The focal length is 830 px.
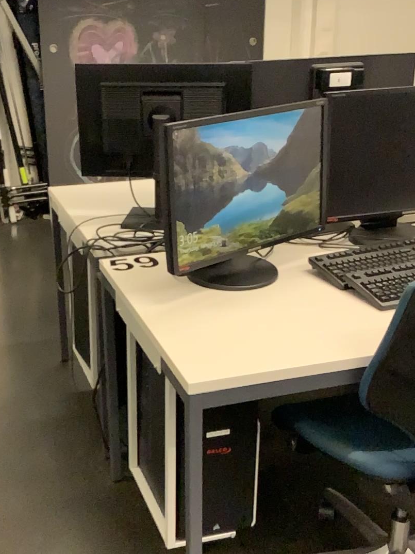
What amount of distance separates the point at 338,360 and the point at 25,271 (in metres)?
2.85

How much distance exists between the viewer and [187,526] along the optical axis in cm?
186

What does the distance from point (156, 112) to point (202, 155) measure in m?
0.62

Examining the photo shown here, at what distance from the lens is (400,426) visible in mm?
1786

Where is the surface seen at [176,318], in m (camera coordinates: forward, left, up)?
(1.94, 0.07, -0.10)

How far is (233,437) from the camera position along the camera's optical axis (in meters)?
2.04

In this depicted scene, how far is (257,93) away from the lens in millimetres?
2620

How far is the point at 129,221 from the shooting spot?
8.56 feet

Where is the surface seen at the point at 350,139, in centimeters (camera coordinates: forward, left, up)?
(231, -39, 38)

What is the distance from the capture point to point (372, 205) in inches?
95.0

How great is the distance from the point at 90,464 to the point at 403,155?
1.36 metres

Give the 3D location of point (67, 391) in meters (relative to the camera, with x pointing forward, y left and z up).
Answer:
(3.08, 0.53, -0.43)

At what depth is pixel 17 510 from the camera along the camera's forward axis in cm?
241

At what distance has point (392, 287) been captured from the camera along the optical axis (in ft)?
7.03

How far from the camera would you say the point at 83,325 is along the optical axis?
292 cm
